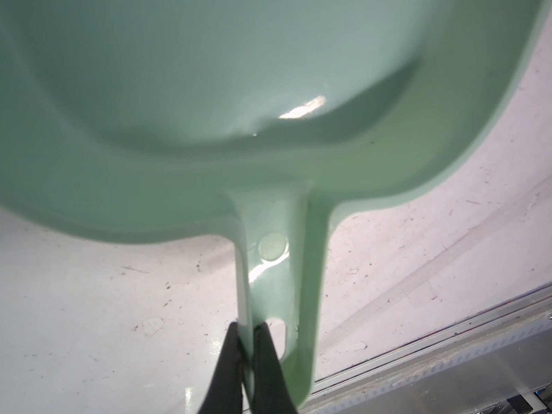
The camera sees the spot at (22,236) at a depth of 0.082 m.
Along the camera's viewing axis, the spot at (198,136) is 0.077 m out.
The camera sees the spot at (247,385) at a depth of 0.073 m.
